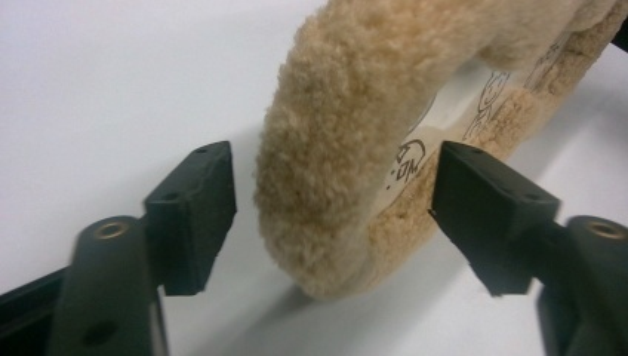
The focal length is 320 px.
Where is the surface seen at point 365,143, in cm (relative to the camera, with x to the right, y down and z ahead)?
(1.2, -0.8, 7.3)

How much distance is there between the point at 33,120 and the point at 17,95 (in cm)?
1.9

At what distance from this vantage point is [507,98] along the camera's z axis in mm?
192

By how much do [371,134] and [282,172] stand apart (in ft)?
0.08

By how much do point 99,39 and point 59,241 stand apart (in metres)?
0.13

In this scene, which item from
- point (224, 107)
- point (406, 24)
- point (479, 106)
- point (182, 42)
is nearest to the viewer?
point (406, 24)

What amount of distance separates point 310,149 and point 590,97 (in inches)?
15.04

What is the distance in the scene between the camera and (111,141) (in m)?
0.16

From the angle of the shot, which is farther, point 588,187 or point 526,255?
point 588,187

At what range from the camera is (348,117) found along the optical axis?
7.2cm

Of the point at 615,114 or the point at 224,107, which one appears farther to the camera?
the point at 615,114

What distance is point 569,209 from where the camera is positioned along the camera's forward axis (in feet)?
0.69

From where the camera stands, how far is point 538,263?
0.07 meters

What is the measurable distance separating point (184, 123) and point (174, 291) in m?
0.12

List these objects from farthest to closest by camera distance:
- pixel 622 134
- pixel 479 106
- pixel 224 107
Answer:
pixel 622 134
pixel 224 107
pixel 479 106

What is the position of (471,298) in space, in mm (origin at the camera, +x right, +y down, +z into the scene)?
(78, 60, 156)

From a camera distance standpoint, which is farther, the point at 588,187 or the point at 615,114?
the point at 615,114

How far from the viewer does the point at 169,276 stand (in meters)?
0.08

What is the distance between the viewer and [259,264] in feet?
0.46

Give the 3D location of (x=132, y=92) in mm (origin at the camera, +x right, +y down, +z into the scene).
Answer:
(-99, -47, 176)

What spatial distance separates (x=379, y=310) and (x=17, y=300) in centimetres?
12.3

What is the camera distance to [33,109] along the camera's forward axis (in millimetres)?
155

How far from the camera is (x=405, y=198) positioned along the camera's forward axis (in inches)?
5.46
